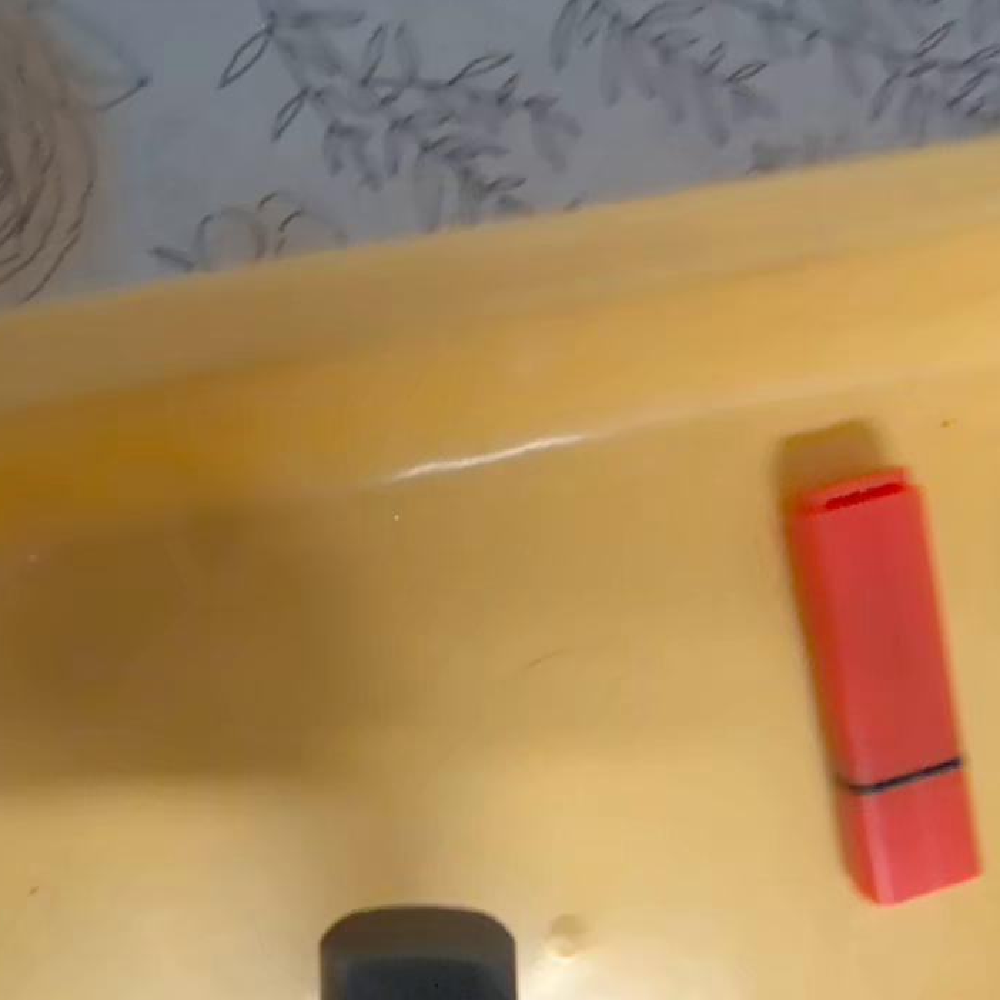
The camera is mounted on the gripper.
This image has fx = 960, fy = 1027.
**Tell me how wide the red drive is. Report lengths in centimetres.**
approx. 1.8cm

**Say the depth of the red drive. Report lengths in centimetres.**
approx. 12.5cm

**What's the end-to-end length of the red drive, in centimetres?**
approx. 5.4cm

